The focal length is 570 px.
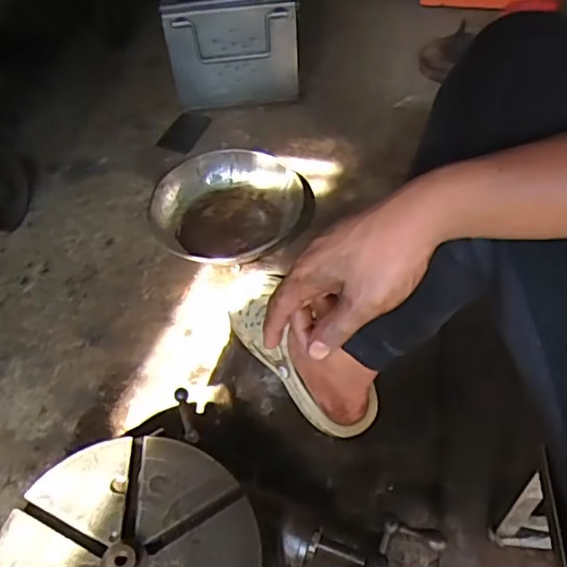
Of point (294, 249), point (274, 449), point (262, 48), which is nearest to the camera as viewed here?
point (274, 449)

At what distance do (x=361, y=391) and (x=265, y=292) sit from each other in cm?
22.7

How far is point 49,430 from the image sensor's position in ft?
2.540

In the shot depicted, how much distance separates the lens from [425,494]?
0.687m

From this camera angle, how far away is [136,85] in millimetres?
1518

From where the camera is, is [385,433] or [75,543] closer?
[75,543]

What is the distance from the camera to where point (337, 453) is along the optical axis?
72.6cm

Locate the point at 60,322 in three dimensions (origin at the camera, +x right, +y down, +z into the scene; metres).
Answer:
(-0.349, 0.061, 0.896)

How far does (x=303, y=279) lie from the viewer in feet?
1.218

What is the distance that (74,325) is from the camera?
0.893 metres

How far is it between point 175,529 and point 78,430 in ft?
0.887

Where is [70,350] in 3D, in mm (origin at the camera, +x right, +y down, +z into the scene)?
(-318, 100, 855)

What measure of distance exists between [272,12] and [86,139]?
48.5cm

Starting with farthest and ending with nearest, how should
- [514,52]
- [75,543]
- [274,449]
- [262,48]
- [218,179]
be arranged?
[262,48] > [218,179] > [274,449] > [75,543] > [514,52]

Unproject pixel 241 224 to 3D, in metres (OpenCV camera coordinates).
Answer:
(-0.076, -0.107, 1.046)

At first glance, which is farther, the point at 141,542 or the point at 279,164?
the point at 279,164

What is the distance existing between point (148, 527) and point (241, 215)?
0.623 meters

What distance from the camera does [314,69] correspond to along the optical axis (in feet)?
4.450

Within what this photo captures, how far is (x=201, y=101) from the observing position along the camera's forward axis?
51.90 inches

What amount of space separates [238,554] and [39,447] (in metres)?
0.361

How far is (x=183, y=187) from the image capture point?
1.055 metres

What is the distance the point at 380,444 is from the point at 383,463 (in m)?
0.024

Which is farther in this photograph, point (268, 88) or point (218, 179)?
point (268, 88)
